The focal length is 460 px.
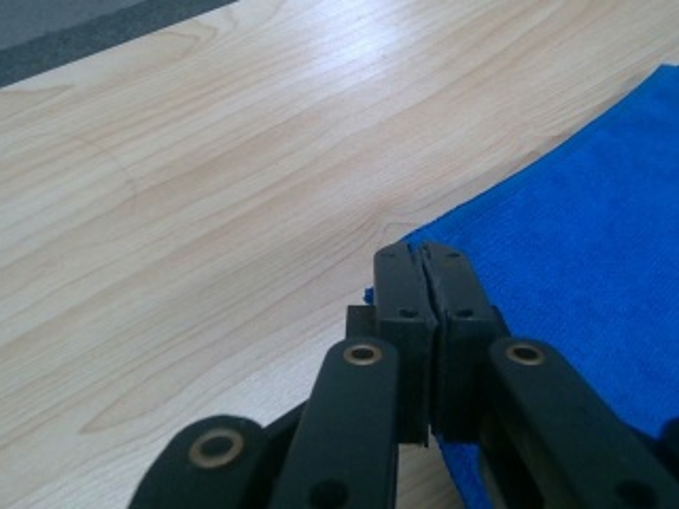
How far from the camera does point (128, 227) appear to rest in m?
0.207

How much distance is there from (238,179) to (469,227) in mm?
110

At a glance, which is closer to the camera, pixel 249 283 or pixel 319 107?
pixel 249 283

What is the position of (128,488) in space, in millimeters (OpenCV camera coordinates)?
(-71, 80, 160)

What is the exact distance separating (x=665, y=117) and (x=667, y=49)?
65 mm

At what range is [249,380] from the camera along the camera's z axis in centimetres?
17.7

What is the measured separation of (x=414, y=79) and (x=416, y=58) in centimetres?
1.7

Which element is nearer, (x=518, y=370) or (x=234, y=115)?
(x=518, y=370)

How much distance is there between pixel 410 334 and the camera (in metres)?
0.080

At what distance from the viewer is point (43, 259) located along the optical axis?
0.656 feet

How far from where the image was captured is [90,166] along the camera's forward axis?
0.222m

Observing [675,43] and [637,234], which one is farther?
[675,43]

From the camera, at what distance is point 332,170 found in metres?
0.222

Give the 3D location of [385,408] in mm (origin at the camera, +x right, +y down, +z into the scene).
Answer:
(6, 20, 60)

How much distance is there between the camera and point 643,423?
16.6 centimetres

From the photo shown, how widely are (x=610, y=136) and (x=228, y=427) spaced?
9.53 inches

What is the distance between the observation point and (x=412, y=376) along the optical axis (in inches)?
3.15
